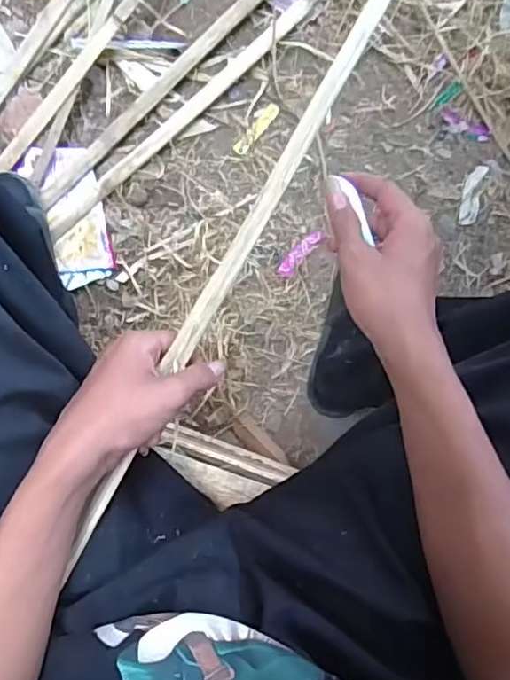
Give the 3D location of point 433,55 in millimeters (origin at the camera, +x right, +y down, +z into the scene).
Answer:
(264, -423, 954)

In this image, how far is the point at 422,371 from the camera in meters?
0.385

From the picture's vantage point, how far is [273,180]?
450mm

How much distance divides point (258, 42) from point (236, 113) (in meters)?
0.101

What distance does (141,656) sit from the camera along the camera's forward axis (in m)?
0.314

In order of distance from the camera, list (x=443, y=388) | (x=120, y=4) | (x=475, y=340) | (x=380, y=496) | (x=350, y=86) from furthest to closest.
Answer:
(x=350, y=86), (x=120, y=4), (x=475, y=340), (x=380, y=496), (x=443, y=388)

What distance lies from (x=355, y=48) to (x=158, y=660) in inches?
17.88

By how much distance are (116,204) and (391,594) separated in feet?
2.118

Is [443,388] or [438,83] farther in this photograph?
[438,83]

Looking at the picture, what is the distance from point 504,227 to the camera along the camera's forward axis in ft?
3.119

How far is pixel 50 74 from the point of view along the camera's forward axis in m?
0.848

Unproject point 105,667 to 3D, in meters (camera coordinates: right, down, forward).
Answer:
(-0.083, 0.183, 0.305)

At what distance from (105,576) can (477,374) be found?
0.307 meters

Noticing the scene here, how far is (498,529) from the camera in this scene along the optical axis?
352mm

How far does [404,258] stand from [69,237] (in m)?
0.550

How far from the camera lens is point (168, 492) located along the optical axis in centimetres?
45.8

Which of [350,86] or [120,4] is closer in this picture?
[120,4]

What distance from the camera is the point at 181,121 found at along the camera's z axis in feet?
2.859

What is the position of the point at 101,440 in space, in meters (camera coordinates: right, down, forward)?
(-0.094, 0.062, 0.349)

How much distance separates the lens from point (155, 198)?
2.816 feet

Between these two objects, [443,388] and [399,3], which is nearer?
[443,388]

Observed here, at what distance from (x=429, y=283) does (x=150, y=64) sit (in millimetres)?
645

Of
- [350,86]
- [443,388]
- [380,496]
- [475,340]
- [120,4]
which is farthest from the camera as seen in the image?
[350,86]
